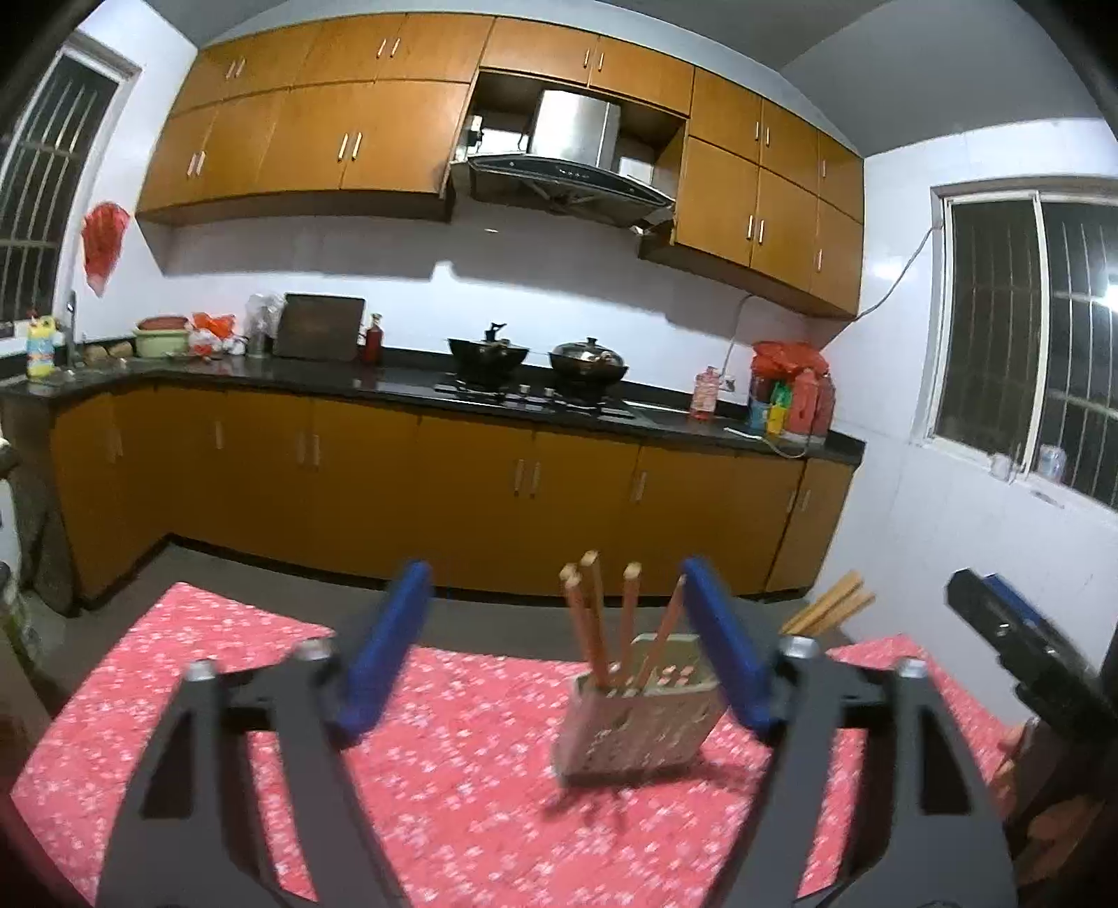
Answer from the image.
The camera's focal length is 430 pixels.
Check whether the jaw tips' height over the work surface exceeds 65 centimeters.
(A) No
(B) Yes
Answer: (A)
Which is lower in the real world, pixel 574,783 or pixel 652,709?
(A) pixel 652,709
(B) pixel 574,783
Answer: (B)
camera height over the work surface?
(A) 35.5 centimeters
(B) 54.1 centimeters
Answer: (A)
